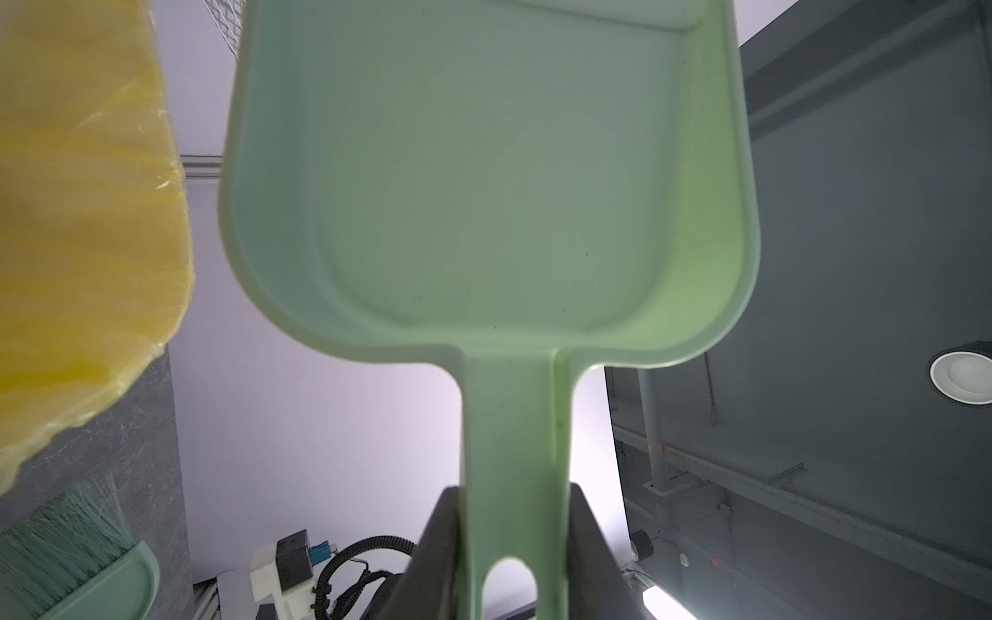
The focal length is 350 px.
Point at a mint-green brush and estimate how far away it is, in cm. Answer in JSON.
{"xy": [88, 562], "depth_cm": 26.0}
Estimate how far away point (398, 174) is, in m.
0.11
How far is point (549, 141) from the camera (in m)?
0.12
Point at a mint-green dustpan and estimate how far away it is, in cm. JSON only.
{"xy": [487, 188], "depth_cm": 11.5}
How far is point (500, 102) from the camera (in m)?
0.12
